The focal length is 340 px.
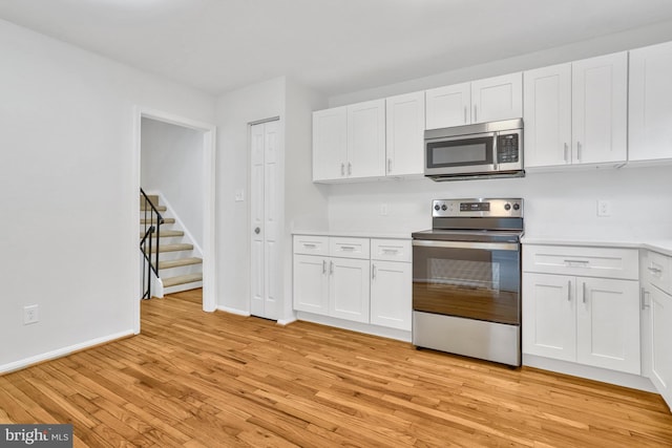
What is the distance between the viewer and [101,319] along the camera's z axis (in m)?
2.97

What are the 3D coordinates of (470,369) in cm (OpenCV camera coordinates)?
(96, 104, 246)

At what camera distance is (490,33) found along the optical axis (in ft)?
8.50

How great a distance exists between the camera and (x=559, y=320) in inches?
92.9

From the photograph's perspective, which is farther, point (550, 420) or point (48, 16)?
point (48, 16)

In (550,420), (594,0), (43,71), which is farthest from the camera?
(43,71)

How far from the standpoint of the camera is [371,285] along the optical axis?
3.10 m

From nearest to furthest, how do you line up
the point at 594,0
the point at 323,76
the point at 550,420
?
the point at 550,420, the point at 594,0, the point at 323,76

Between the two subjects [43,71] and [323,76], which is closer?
[43,71]

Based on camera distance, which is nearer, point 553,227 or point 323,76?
point 553,227

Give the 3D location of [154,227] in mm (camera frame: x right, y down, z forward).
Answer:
(-2715, 47, 5168)

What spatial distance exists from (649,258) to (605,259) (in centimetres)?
23

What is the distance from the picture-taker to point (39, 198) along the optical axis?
2.58 m

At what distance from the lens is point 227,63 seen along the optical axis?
3.12 meters

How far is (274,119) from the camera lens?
140 inches

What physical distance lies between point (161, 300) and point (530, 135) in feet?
14.7

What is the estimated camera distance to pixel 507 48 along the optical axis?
112 inches

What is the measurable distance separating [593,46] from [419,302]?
7.96ft

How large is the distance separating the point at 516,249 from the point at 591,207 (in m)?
0.82

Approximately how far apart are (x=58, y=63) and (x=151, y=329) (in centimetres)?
239

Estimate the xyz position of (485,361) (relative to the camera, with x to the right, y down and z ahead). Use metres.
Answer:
(1.13, 1.03, 2.59)

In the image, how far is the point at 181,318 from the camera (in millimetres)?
3684

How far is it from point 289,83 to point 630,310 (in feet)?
10.8
